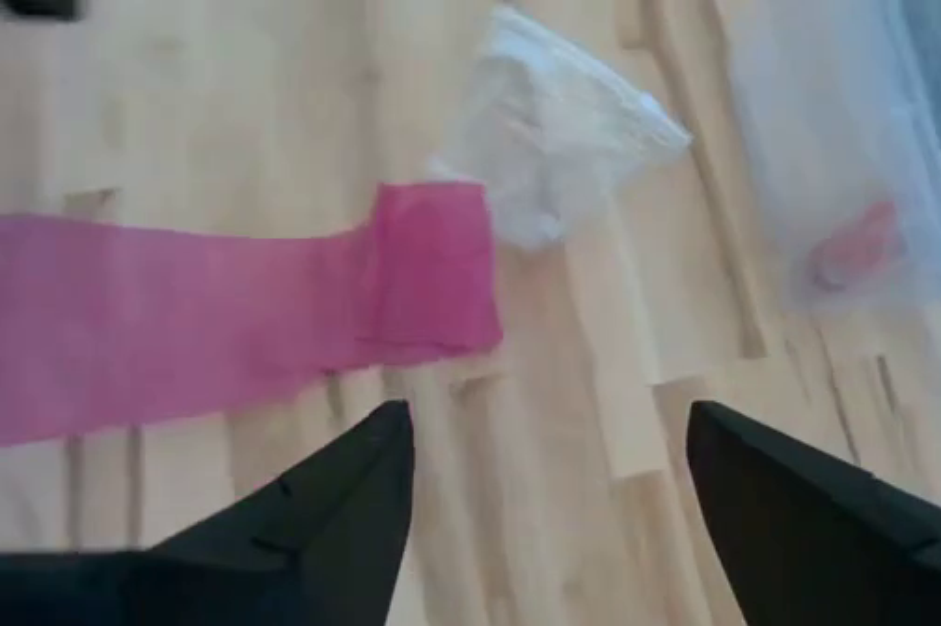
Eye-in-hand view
What is the current distance between the fingertips and the pink strip?
A) 0.35 metres
B) 0.16 metres
A) 0.35 metres
